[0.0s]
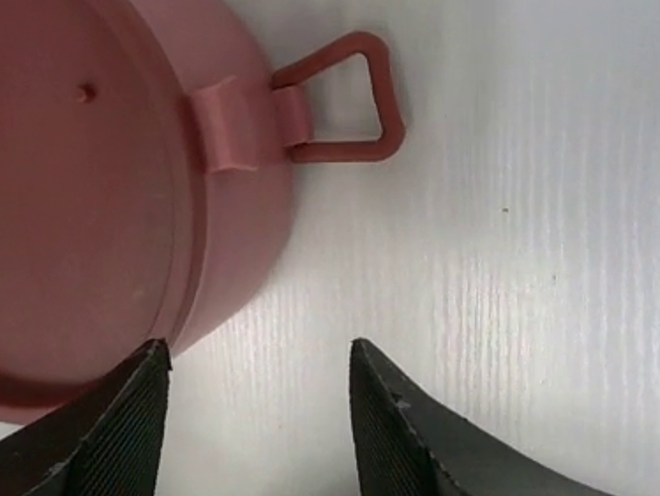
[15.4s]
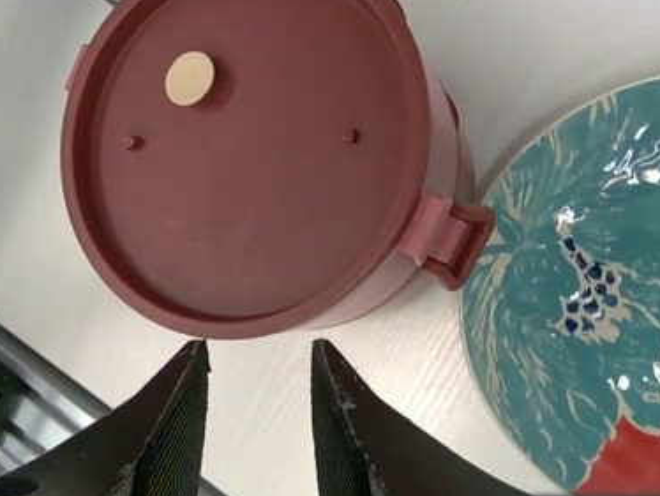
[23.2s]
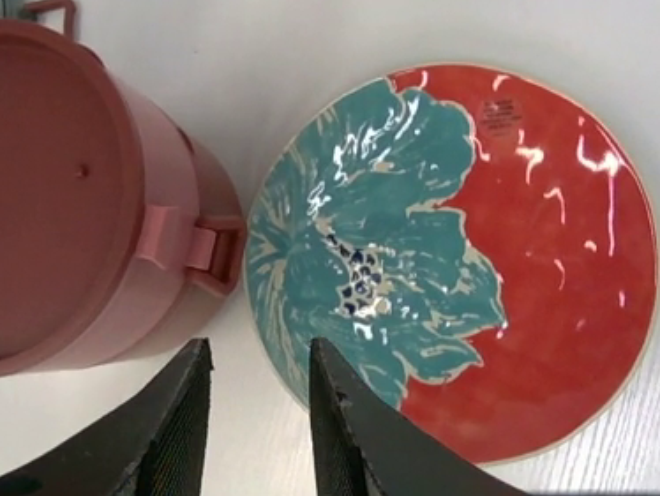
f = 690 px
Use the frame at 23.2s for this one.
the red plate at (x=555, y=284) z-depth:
37.1 cm
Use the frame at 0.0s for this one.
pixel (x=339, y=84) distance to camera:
22.1 cm
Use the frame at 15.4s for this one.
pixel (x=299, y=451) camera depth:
40.2 cm
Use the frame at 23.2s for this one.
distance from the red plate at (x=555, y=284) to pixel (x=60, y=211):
24.9 cm
